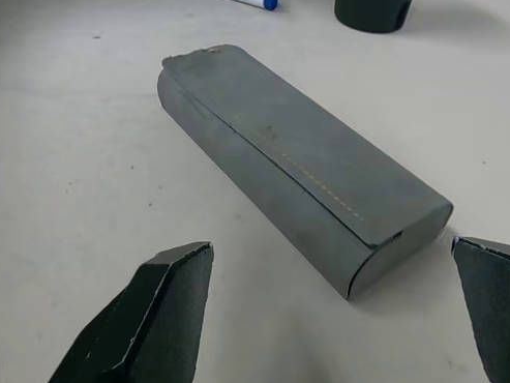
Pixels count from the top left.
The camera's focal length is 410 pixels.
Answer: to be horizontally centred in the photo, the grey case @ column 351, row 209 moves left.
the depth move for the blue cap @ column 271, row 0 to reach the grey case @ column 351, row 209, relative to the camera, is closer
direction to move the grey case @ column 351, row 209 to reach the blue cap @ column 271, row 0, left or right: left
